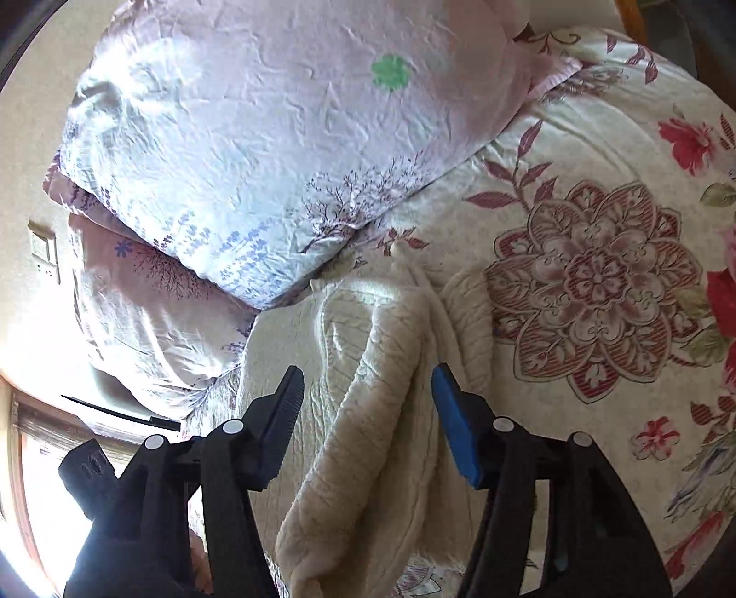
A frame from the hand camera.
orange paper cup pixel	Orange paper cup not visible
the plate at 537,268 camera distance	No plate visible
pixel of the sweater	368,436
the spot at 127,349 depth (from camera)	30.6 cm
pillows pixel	275,161
deeper of the spot at 320,241 and the spot at 490,172	The spot at 320,241
